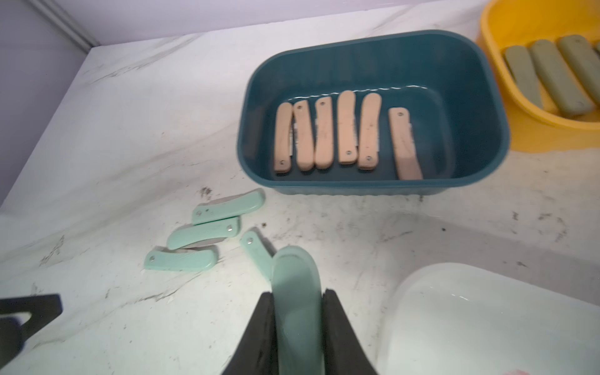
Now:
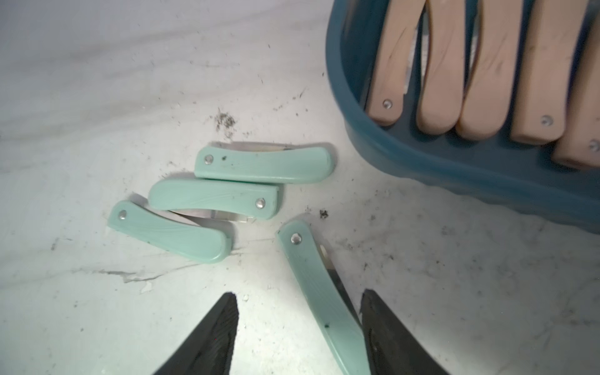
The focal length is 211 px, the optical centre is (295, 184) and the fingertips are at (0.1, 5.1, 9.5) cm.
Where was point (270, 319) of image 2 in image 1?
[244, 291]
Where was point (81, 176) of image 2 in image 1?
[121, 247]
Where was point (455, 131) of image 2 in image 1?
[316, 167]
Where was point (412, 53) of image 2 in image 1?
[290, 137]
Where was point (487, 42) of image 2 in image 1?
[319, 126]
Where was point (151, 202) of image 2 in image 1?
[169, 246]
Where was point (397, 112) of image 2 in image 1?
[288, 165]
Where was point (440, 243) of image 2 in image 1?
[321, 221]
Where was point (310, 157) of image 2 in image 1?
[251, 197]
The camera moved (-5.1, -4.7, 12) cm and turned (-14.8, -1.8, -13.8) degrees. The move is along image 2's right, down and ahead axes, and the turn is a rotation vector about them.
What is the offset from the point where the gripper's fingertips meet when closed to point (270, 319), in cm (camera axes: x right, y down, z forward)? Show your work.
In image 1: (244, 291)
Lens distortion: small
Corrected for the turn = (244, 291) rotated by (14.8, 1.8, 13.8) degrees = (239, 216)
Shift in y = 216 - 319 = -103 px
Pixels from centre = 216 - 184 = 32 px
Depth = (focal length · move down - pixels from centre · move ahead) / shift = (211 · (-4.7) - 32 · 12) / (-103) = (-991.7 - 384) / (-103) = -1375.7 / (-103) = 13.4 cm
Right of the camera ≈ -1.6 cm
Down from the camera ≈ 8.0 cm
Offset = (right, down, depth) - fingertips = (-1.6, 8.0, 13.4) - (0.1, 5.1, 9.5) = (-1.7, 2.9, 3.9) cm
Would closing now pinch that exact spot? no
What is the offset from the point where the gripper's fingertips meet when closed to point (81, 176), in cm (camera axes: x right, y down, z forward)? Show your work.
In image 1: (121, 247)
Lens distortion: small
Corrected for the turn = (121, 247) rotated by (14.8, 1.8, 13.8) degrees = (132, 150)
Shift in x = 132 - 81 = 51 px
Pixels from centre = 132 - 295 = -163 px
Depth = (focal length · move right - pixels from centre · move ahead) / shift = (211 · (-5.1) - (-163) · 12) / 51 = (-1076.1 - (-1956)) / 51 = 879.9 / 51 = 17.3 cm
Right of the camera ≈ -17.7 cm
Down from the camera ≈ -0.6 cm
Offset = (right, down, depth) - fingertips = (-17.7, -0.6, 17.3) - (0.1, 5.1, 9.5) = (-17.8, -5.7, 7.8) cm
Would closing now pinch that exact spot? no
